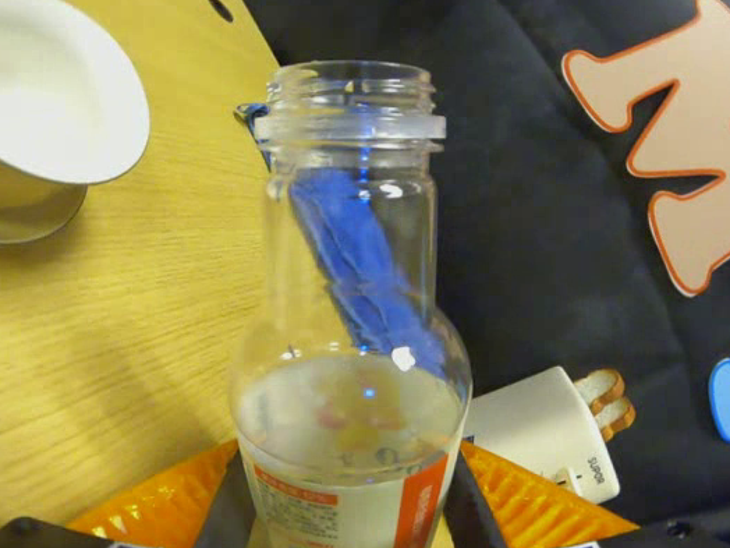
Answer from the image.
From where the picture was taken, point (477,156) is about 45.8cm away.
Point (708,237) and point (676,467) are 34.5cm apart.
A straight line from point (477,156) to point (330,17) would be 28.1cm long.
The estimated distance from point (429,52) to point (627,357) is 45.9cm.
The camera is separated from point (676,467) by 43.4cm.
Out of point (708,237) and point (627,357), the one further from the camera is point (627,357).
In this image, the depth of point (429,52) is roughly 45.1cm.
